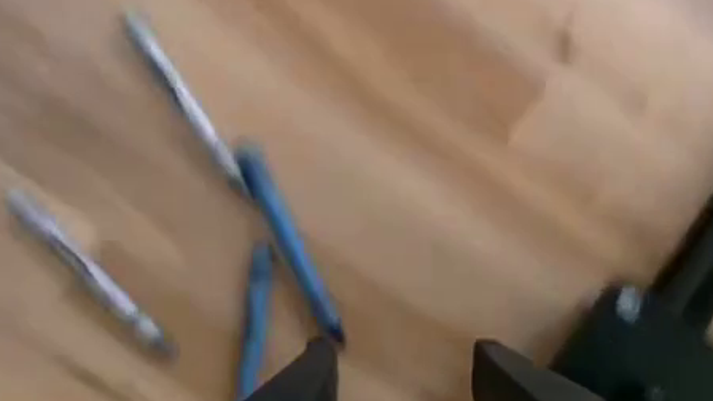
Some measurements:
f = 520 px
- up/down in my cam frame to face the blue crayon at [257, 177]
Answer in a sentence.
- To point straight at the blue crayon at [257, 177], the robot's hand shifts in its camera picture up.
- Tell me which way, left or right, the TCP should go for the blue crayon at [257, 177]. Answer in a sentence.
- In the photo, the blue crayon at [257, 177] is found to the left of the gripper.
